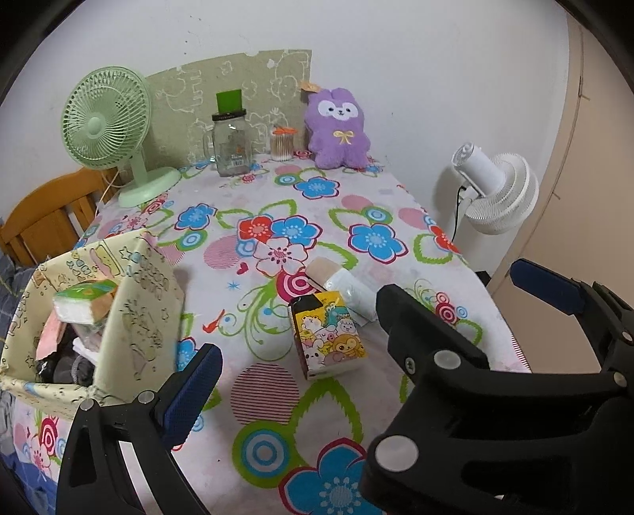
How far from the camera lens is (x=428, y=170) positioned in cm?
69.3

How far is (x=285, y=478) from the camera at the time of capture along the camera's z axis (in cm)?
13.4

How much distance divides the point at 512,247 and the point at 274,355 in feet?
4.350

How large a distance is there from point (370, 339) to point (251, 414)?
0.416ft

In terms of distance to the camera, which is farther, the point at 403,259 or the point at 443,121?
the point at 443,121

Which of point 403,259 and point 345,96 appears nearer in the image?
point 403,259

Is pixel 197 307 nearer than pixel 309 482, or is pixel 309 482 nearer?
pixel 309 482

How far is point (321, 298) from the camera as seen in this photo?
222mm

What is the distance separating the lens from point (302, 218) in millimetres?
354

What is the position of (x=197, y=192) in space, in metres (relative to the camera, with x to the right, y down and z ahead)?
(-0.243, -0.168, 0.422)

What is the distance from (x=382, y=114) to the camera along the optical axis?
0.544 metres

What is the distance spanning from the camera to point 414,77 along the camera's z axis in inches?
18.12

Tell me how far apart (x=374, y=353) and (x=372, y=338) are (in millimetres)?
16

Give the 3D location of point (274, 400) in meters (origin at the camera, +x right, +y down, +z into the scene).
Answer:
(-0.037, 0.101, 0.179)

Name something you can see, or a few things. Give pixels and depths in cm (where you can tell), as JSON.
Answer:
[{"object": "cream fabric storage box", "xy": [138, 309], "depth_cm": 14.2}, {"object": "wooden chair", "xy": [43, 218]}, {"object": "cotton-swab pot", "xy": [282, 144], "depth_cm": 49.7}, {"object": "green desk fan", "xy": [108, 131]}, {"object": "green tissue pack", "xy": [85, 298]}, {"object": "purple plush bunny", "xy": [339, 129], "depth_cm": 45.1}]

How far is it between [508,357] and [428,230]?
0.224m

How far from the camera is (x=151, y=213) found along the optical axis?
377mm

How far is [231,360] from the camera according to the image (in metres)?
0.202
